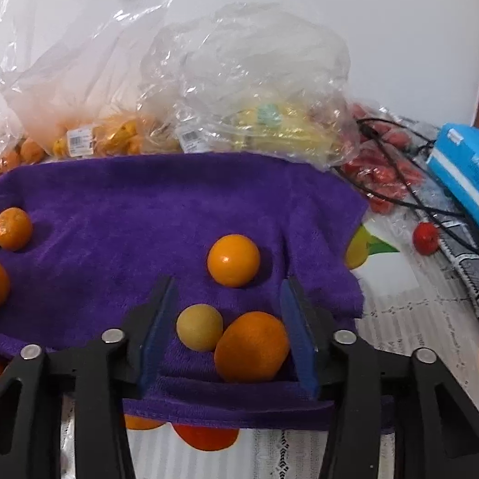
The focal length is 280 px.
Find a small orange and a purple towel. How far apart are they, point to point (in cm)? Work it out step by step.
Small orange: pixel (235, 255), depth: about 17.3 cm
Purple towel: pixel (120, 222), depth: about 24.1 cm
Difference across the image: about 10.3 cm
Depth difference = 24.1 - 17.3 = 6.8 cm
Distance = sqrt(difference across the image^2 + depth difference^2) = sqrt(10.3^2 + 6.8^2) = 12.3 cm
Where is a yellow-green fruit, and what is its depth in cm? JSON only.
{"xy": [199, 326], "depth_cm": 14.2}
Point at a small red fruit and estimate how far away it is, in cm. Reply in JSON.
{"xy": [426, 237], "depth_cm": 19.3}
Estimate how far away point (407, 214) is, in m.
0.226
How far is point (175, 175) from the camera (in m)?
0.266
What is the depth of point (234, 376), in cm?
11.5
